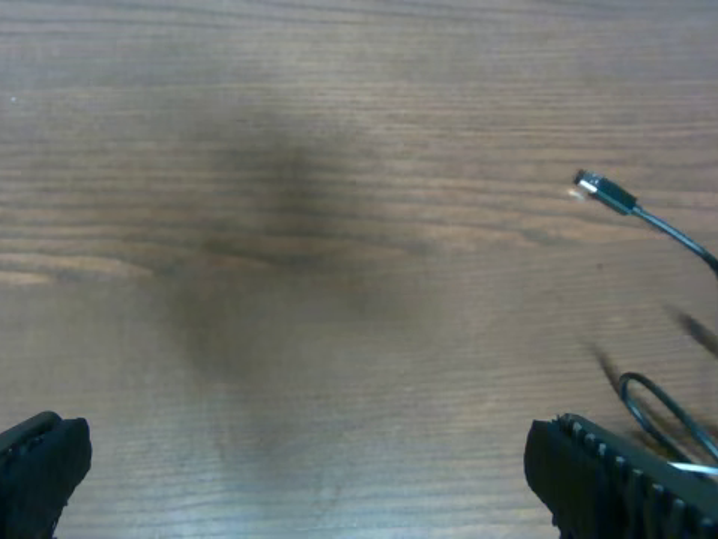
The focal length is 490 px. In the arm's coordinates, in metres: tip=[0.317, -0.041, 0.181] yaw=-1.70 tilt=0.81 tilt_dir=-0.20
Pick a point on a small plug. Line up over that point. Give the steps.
Small plug: at (593, 181)
Going straight down, the gripper lands at: (284, 445)
Offset right in the picture ≈ 0.208 m
Offset up in the picture ≈ 0.170 m
Picture right, in the arm's axes = (cos(yaw), sin(yaw)) = (cos(-1.70), sin(-1.70)) = (-0.129, -0.992)
Picture up, in the arm's axes = (-sin(yaw), cos(yaw)) = (0.992, -0.129)
Move = offset right × picture right + offset up × picture up = 0.208 × (-0.129, -0.992) + 0.170 × (0.992, -0.129) = (0.142, -0.228) m
Goal = tip + move = (0.317, -0.041) + (0.142, -0.228) = (0.459, -0.269) m
Distance to move = √(0.142² + (-0.228)²) = 0.269 m
Lined up already (within 0.02 m)? 0.269 ≥ 0.02, so no
